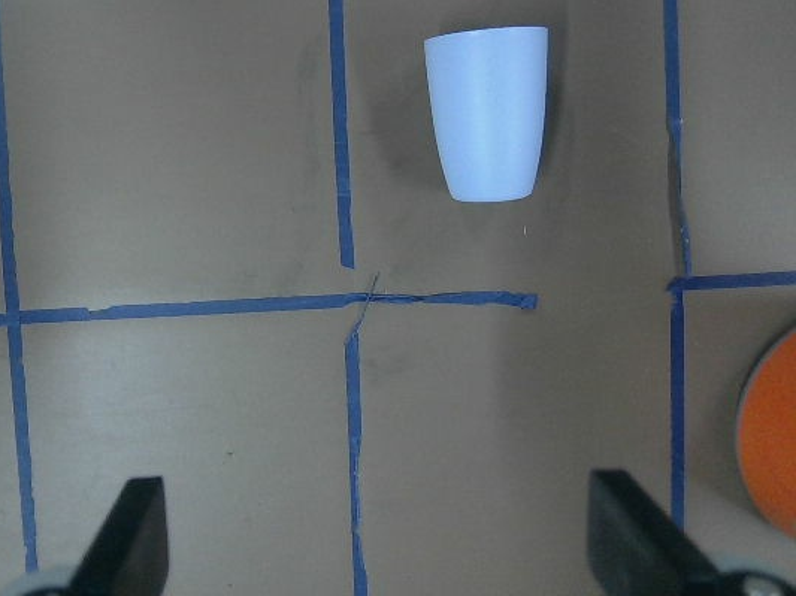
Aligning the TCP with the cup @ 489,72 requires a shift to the right.
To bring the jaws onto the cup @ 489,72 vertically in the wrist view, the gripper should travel thirteen centimetres up.
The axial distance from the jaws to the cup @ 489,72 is twenty-eight centimetres.
